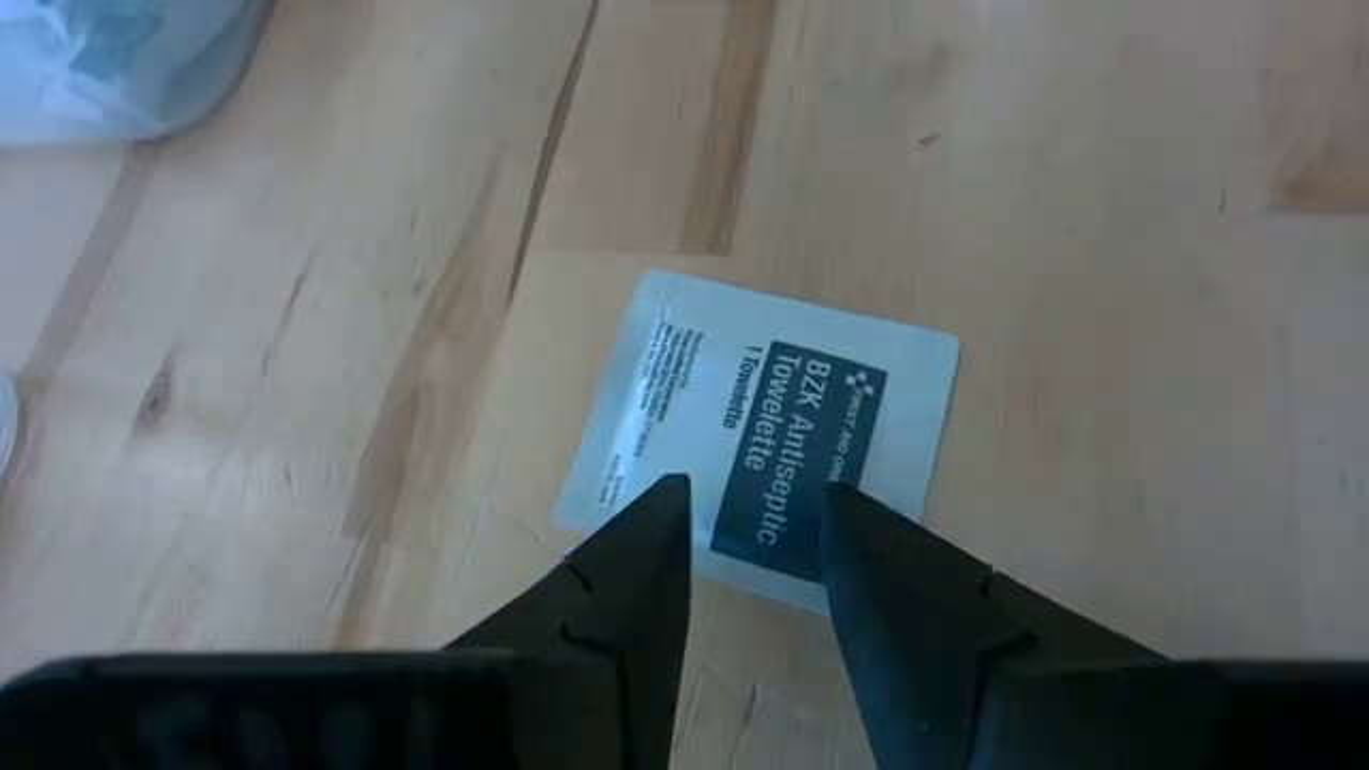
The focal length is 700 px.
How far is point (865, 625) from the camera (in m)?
0.087
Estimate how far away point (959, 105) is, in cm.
12.9
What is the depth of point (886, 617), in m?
0.080
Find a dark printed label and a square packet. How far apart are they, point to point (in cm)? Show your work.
Dark printed label: pixel (762, 437), depth ≈ 11.8 cm
Square packet: pixel (736, 561), depth ≈ 11.2 cm
Offset across the image ≈ 2.0 cm
Depth offset = 11.8 - 11.2 = 0.6 cm
Distance = √(offset across the image² + depth offset²) = √(2.0² + 0.6²) = 2.1 cm
